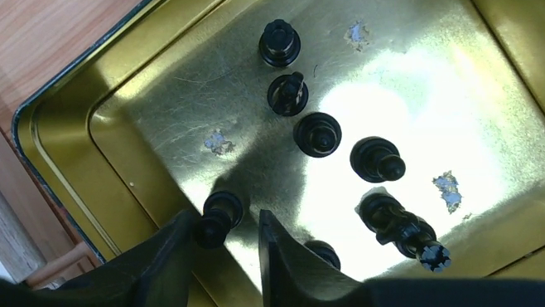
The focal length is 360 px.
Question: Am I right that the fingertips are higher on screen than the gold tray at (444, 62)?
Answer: No

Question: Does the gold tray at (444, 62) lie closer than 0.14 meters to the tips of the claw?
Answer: Yes

